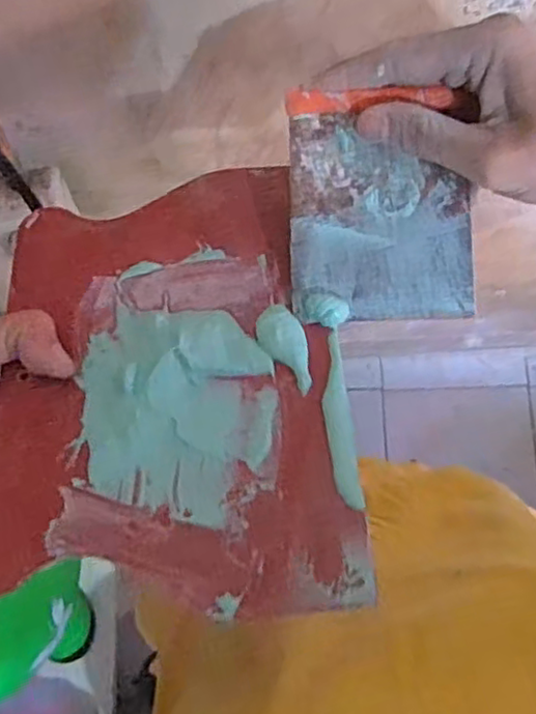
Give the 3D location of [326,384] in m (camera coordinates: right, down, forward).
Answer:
(0.024, 0.011, 0.282)

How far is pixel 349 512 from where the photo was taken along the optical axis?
24.5cm

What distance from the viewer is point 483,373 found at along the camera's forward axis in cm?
142.8

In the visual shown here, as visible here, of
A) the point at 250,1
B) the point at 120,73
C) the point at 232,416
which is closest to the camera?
the point at 232,416

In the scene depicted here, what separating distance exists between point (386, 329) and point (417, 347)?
0.245ft

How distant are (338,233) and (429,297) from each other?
0.05 metres

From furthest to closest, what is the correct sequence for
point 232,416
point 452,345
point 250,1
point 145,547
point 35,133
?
1. point 452,345
2. point 35,133
3. point 250,1
4. point 232,416
5. point 145,547

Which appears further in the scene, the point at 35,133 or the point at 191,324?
the point at 35,133

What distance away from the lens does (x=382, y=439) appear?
1428 millimetres

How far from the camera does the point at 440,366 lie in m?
1.41

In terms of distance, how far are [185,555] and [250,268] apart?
13.1 cm

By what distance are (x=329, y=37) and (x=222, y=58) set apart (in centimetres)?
6.6

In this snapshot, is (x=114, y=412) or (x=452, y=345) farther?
(x=452, y=345)

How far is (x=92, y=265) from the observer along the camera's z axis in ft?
1.05

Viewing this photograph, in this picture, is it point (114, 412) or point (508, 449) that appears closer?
point (114, 412)

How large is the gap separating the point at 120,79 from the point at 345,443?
11.67 inches

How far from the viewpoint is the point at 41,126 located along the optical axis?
19.46 inches

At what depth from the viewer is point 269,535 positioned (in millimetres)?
246

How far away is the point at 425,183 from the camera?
11.75 inches

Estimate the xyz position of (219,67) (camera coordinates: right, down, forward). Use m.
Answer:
(-0.030, -0.178, 0.418)

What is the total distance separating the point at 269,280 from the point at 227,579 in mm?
132

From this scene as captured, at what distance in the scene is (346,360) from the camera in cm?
142.2

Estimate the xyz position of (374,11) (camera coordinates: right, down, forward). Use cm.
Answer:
(5.9, -18.9, 36.8)
